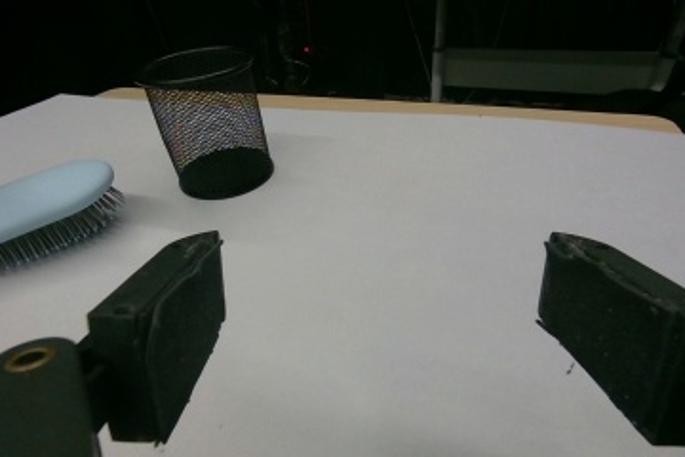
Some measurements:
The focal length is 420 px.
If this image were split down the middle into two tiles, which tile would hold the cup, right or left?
left

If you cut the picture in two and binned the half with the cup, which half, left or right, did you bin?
left

